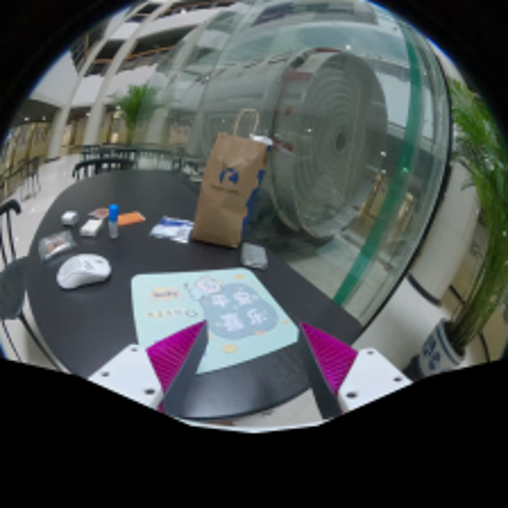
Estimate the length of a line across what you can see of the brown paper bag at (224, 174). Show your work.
Physical span ~ 13.8 cm
Edge pixels: (204, 170), (260, 183)
Span in the image = sqrt((260 - 204)**2 + (183 - 170)**2) = 57 px
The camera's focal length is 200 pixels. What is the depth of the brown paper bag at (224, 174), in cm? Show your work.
Distance = focal length * physical span / span in the image = 200 * 13.8 / 57 = 48.4 cm
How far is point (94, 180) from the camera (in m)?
0.74
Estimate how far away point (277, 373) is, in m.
0.25
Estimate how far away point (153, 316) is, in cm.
26.9
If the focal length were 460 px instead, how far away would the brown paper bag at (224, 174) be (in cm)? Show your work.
Distance = focal length * physical span / span in the image = 460 * 13.8 / 57 = 111.4 cm
